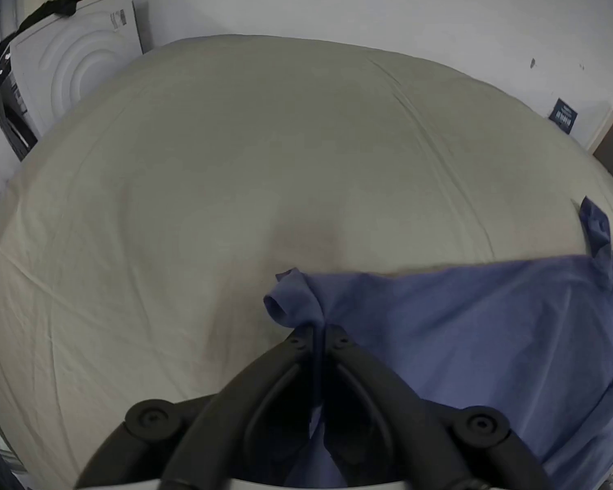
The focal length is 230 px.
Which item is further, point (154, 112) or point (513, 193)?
point (154, 112)

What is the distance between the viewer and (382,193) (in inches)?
7.07

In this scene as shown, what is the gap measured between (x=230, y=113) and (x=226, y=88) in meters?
0.095

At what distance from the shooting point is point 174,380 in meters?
0.105

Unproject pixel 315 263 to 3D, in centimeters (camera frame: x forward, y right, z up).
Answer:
(14.6, 0.6, -1.2)

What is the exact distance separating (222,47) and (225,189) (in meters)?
0.595

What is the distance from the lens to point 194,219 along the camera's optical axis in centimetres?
16.0

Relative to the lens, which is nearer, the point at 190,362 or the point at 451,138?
the point at 190,362

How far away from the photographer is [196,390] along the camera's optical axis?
0.343 feet

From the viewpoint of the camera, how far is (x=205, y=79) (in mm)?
307

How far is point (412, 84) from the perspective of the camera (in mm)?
342

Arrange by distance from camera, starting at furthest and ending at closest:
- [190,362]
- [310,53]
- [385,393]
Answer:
[310,53]
[190,362]
[385,393]

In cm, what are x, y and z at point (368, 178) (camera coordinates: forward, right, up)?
(18.7, 5.3, 5.7)

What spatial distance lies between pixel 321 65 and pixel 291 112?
225 millimetres

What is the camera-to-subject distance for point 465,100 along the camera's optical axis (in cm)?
33.9

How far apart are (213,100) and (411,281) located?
32.0cm

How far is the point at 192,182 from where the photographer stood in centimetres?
17.9

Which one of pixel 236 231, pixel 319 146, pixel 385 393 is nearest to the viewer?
pixel 385 393

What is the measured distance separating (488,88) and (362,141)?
70.2 cm

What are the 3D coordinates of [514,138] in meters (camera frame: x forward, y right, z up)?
(0.279, 0.385, 0.194)

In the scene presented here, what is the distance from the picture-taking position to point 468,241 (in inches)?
6.26

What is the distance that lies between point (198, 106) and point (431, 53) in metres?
0.820

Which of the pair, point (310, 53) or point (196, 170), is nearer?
point (196, 170)
